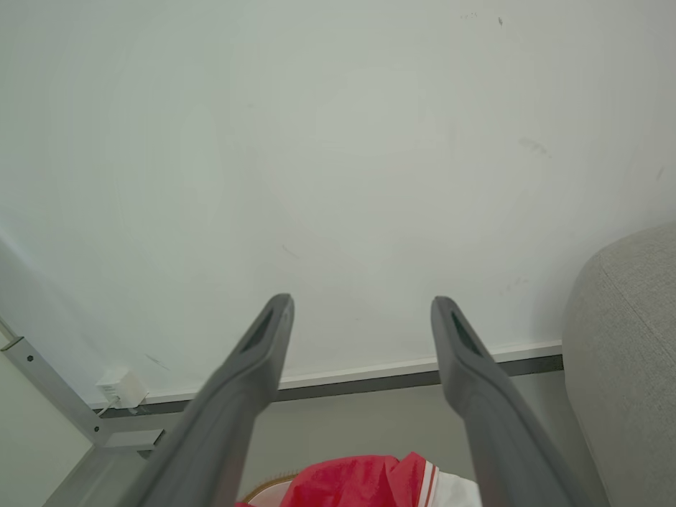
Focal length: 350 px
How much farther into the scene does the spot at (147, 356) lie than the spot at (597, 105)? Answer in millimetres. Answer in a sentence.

The spot at (147, 356) sits 454 millimeters further back.

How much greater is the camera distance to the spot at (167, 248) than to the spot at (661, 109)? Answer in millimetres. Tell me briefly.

Estimated 299 millimeters.

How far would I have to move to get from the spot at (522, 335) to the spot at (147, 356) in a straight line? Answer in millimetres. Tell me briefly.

Somewhere around 891 millimeters.

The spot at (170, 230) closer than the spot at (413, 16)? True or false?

false

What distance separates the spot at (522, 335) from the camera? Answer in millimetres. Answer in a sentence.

I'd say 630 millimeters.

